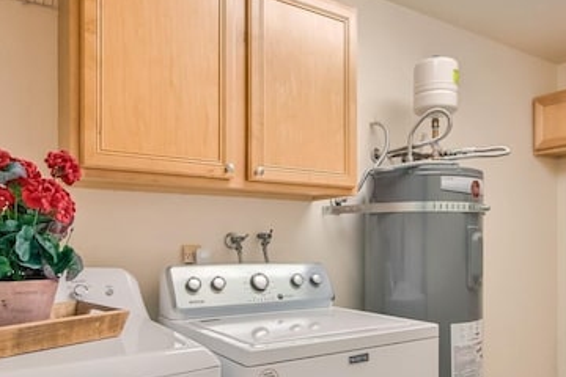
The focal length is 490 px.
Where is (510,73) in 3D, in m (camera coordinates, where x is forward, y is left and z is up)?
(3.27, -1.50, 0.75)

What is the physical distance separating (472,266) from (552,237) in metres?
1.79

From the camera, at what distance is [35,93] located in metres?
1.76

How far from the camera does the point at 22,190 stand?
3.50ft

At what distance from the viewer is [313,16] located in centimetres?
197

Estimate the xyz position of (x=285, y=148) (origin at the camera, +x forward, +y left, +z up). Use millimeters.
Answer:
(1841, -10, 143)

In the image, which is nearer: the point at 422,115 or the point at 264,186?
the point at 264,186

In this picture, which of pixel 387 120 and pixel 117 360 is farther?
pixel 387 120

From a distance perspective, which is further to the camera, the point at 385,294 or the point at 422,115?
the point at 422,115

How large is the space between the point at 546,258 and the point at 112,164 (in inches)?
121

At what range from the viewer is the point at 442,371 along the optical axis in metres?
1.94

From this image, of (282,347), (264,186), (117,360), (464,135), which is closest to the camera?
(117,360)

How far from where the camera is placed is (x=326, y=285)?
6.42 ft

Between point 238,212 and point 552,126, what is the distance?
7.75 feet

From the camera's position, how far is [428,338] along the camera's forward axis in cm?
154

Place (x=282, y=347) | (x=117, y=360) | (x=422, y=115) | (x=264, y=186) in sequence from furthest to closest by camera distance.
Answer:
1. (x=422, y=115)
2. (x=264, y=186)
3. (x=282, y=347)
4. (x=117, y=360)

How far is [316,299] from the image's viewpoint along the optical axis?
1.92 metres

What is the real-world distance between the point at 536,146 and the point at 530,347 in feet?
4.49

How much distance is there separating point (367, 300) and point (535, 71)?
2.26 metres

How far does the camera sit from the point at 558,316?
3391 mm

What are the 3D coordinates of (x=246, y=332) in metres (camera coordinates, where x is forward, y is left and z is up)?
(1.44, 0.11, -0.44)

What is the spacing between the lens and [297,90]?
189 centimetres

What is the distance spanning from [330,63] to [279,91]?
291 millimetres
